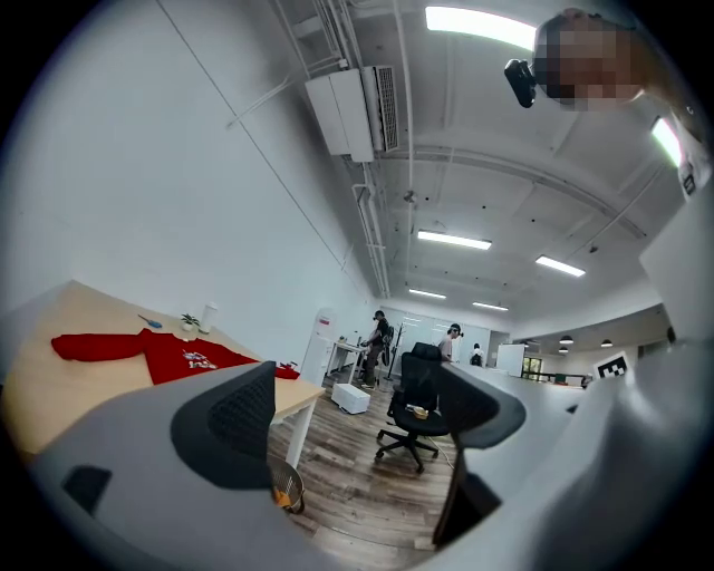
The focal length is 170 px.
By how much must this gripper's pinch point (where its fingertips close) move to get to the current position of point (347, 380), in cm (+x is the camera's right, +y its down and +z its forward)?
(-27.3, 199.8, 318.8)

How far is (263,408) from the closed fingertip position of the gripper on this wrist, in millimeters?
78

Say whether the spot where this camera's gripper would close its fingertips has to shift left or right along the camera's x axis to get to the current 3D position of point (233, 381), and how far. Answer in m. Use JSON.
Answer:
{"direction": "left", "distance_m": 0.072}

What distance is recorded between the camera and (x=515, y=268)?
147.20 inches

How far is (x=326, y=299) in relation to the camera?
278.0 centimetres

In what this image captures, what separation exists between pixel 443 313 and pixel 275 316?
5.08 metres

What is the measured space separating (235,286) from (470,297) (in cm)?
630.2

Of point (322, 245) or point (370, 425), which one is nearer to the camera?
point (370, 425)

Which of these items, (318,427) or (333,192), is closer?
(318,427)

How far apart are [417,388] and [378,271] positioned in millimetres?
3142

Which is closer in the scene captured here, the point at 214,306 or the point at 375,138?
the point at 214,306

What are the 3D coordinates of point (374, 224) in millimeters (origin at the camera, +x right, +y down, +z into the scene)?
(229, -963, 2617)

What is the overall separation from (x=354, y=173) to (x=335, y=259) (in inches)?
56.27

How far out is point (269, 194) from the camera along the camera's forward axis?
4.238 ft

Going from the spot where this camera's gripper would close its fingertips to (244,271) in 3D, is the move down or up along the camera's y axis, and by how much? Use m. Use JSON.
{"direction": "up", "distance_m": 0.162}

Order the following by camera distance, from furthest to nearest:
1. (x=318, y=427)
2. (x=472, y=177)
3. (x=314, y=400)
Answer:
1. (x=472, y=177)
2. (x=318, y=427)
3. (x=314, y=400)

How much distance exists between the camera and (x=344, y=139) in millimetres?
1470

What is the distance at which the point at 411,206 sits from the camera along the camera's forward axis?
233.2 centimetres

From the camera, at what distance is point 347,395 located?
200.3cm

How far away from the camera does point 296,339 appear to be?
7.001ft

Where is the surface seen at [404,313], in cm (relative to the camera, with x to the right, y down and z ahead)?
(145.6, 96.7, 538.9)

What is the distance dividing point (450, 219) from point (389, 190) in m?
1.39

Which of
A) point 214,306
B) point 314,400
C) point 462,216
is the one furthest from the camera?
point 462,216

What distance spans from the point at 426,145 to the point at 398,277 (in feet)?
14.45

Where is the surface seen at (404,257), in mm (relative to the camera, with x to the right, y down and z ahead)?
(1411, -876, 5229)

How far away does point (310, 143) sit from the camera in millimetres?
1576

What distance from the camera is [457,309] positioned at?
512.7 centimetres
